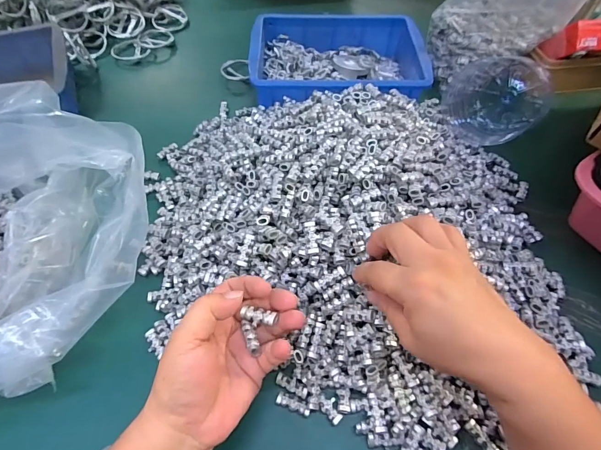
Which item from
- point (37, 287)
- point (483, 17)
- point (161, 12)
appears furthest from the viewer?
point (161, 12)

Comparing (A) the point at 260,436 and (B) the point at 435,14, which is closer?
(A) the point at 260,436

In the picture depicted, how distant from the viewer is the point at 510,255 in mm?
359

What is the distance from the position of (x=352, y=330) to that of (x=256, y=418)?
0.11 meters

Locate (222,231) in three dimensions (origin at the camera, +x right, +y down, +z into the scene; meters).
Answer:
(-0.078, 0.006, 0.359)

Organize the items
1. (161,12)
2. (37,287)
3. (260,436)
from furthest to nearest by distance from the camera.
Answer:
(161,12) > (37,287) > (260,436)

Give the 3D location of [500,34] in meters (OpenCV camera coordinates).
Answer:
(0.287, -0.274, 0.503)

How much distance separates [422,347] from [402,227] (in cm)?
8.3

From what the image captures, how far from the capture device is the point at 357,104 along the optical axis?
0.42 meters

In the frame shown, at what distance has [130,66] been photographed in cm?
58.4

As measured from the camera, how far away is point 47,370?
0.30 meters

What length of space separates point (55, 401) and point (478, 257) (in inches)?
15.63

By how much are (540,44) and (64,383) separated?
2.422ft

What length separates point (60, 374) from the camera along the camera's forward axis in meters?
0.33

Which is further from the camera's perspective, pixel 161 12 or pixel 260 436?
pixel 161 12

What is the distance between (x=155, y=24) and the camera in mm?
624

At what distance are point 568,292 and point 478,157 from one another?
0.19 metres

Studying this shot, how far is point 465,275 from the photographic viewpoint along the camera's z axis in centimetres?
25.0

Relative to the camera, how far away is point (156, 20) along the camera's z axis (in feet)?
2.05

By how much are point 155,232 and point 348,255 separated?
0.22m

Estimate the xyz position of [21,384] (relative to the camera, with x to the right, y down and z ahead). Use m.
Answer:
(-0.222, 0.126, 0.290)

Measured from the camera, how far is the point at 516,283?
1.140 feet
